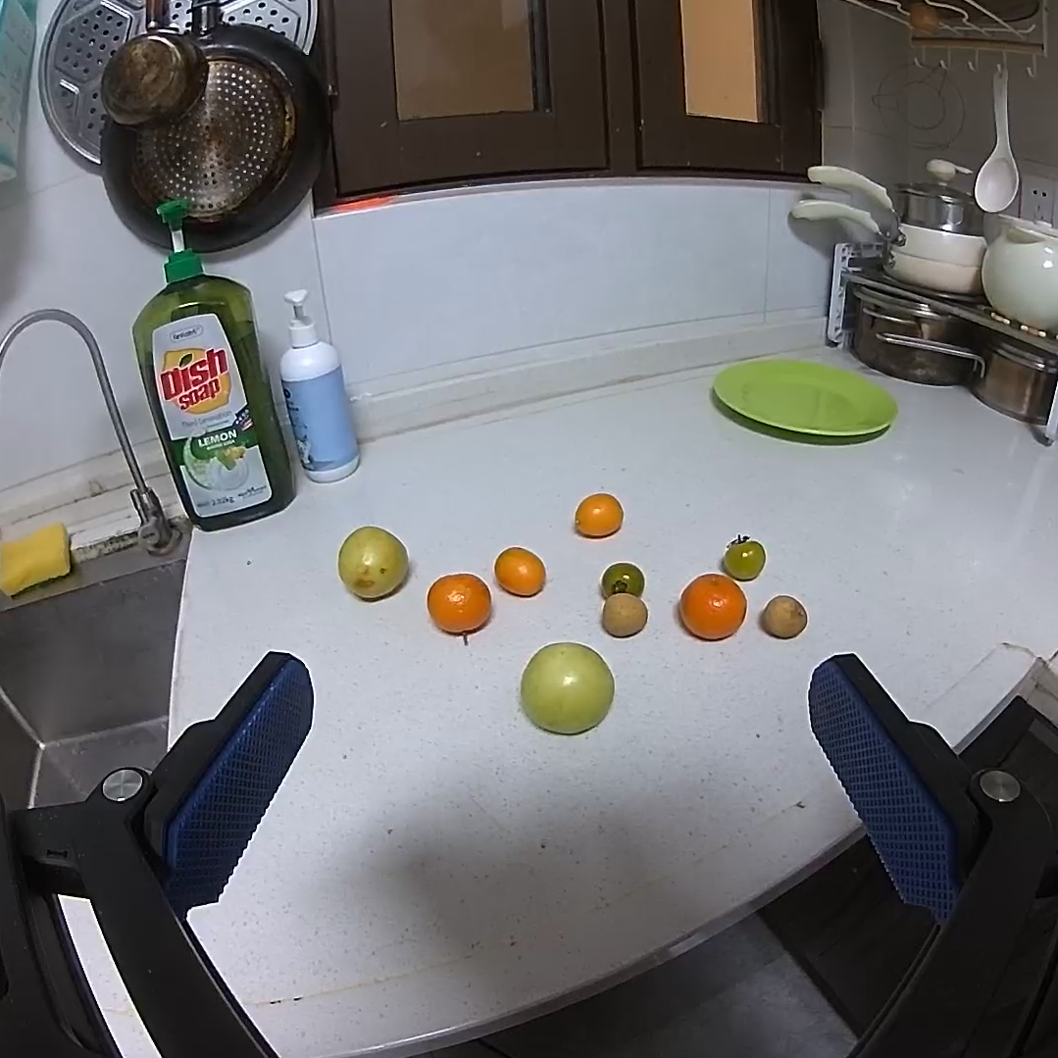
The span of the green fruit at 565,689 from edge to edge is 48 mm.
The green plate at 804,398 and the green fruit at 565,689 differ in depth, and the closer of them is the green fruit.
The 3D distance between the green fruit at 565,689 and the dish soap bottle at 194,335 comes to 394 mm.
